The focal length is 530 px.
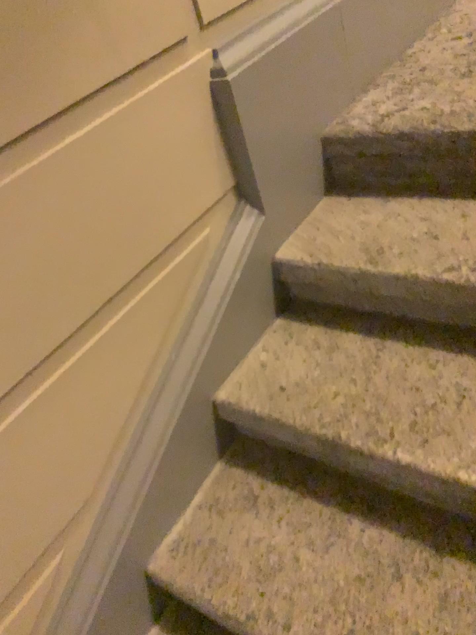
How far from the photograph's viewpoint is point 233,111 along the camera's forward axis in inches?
43.4

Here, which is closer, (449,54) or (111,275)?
(111,275)

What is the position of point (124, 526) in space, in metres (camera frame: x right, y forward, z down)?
(-0.22, 1.05, 0.42)

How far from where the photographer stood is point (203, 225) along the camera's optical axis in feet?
3.78

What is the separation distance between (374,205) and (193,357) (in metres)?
0.59

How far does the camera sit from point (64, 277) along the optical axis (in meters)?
0.88

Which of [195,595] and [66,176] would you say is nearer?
[66,176]

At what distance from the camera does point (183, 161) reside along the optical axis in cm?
106

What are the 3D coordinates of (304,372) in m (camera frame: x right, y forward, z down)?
(0.15, 1.16, 0.13)

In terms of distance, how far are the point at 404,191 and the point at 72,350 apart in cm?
90

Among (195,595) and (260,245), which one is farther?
(260,245)

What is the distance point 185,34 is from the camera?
40.2 inches

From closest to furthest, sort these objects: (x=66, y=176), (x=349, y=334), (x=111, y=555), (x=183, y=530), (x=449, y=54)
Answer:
(x=66, y=176)
(x=111, y=555)
(x=183, y=530)
(x=349, y=334)
(x=449, y=54)

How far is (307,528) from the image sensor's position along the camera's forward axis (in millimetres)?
1051

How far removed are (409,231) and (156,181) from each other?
57 cm

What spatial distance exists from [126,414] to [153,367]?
11cm

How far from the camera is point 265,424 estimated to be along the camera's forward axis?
3.67 feet

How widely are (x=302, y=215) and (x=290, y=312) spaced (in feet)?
0.84

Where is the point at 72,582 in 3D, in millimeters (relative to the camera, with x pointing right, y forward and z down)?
(-312, 1008, 515)

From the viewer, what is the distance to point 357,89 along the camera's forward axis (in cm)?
150

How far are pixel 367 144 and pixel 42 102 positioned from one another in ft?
2.65

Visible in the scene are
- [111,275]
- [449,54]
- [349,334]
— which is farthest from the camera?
[449,54]

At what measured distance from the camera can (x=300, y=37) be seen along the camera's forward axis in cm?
124
